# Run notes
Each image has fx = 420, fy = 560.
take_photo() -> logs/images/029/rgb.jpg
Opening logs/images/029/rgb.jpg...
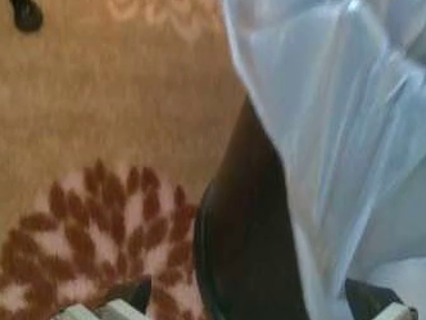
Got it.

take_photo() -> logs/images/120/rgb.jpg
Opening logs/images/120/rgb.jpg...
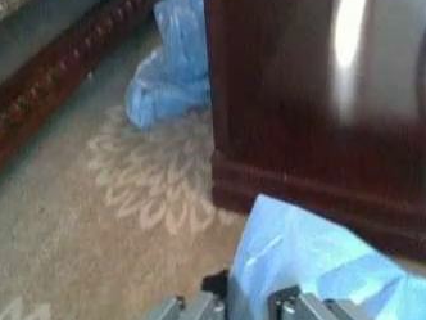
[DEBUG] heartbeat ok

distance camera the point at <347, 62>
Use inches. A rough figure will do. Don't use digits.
Thirty-two inches
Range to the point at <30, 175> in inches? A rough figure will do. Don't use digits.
Thirty-one inches
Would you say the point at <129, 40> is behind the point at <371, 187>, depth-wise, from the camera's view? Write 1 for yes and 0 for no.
1
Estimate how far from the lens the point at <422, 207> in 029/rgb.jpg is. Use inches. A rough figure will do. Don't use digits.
Nine inches
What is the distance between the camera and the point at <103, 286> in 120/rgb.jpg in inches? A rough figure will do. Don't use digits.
Twenty-four inches
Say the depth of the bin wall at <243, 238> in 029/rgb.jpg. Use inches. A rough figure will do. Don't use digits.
Fourteen inches
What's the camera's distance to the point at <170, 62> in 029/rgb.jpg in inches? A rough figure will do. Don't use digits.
Twenty-two inches
